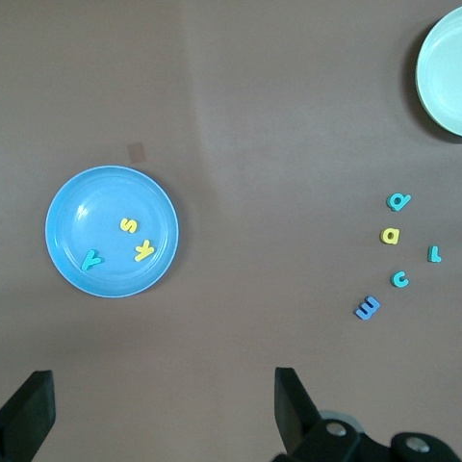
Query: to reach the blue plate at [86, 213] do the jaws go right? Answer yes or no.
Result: no
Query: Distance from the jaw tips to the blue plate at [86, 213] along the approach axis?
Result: 41.2 cm
